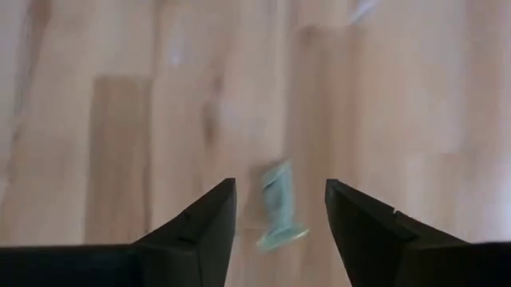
Input: I want to touch the pale green sachet at (275, 209). How should I move, in my own frame?
[A] 0.001 meters left / 0.045 meters down / 0.050 meters forward
[B] 0.001 meters left / 0.045 meters up / 0.050 meters forward
Output: [A]
